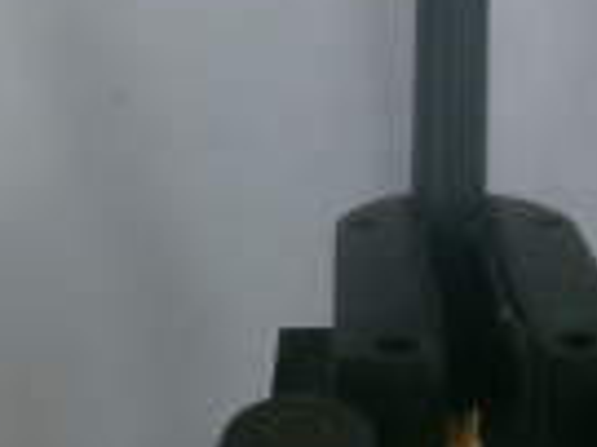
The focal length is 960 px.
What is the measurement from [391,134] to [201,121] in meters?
0.028

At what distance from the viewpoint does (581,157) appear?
135mm

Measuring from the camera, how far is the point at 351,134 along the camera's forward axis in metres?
0.139

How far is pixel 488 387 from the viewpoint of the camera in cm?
8.6

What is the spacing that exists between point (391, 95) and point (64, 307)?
5.8 cm

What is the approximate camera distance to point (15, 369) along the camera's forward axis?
0.481 ft

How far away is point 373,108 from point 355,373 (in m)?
0.069

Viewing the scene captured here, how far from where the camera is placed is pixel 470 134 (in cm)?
9.7

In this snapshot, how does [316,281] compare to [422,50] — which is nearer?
[422,50]

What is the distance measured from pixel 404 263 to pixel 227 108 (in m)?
0.058

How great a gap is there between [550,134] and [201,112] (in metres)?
0.051

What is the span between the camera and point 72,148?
0.474ft

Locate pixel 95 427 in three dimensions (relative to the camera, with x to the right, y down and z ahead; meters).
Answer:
(-0.030, 0.030, 0.146)

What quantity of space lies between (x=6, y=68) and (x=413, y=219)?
75 millimetres

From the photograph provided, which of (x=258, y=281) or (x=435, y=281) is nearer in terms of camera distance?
(x=435, y=281)

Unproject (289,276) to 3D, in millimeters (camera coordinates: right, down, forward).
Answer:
(-1, 8, 141)

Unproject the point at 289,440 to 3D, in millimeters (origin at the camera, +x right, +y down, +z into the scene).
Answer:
(-1, 16, 70)

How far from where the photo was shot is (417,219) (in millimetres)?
99

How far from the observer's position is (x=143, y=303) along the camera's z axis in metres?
0.144

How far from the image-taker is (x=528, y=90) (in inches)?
5.33
